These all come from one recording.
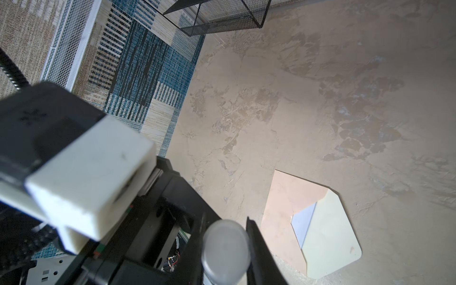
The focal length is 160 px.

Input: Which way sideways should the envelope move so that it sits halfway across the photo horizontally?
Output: left
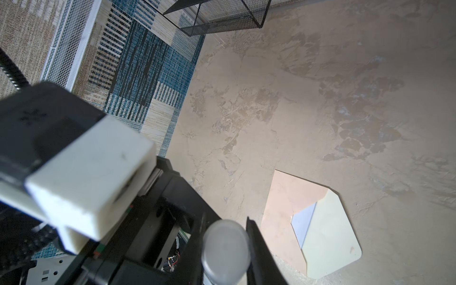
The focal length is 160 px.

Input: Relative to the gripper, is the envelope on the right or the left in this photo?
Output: right
